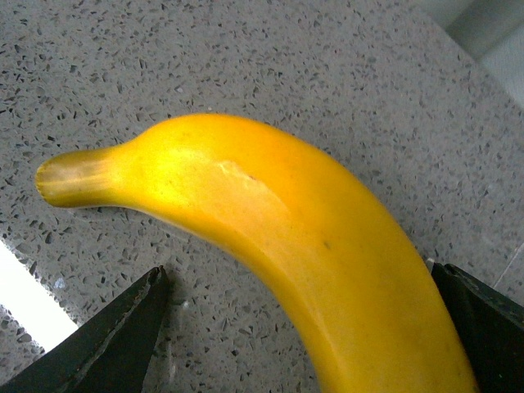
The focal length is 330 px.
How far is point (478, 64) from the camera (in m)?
0.154
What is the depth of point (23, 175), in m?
0.106
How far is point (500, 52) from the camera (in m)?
0.163
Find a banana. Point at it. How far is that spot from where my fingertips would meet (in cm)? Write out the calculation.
Where the fingertips would meet: pixel (288, 273), depth ≈ 10.0 cm
Banana: pixel (230, 179), depth ≈ 8.1 cm
Forward = object depth − fingertip depth = 8.1 − 10.0 = -1.9 cm
Right of the fingertips ≈ -1.6 cm
Down from the fingertips ≈ -2.8 cm
Total distance = √(forward² + right² + down²) = √((-1.9)² + (-1.6)² + (-2.8)²) = 3.7 cm
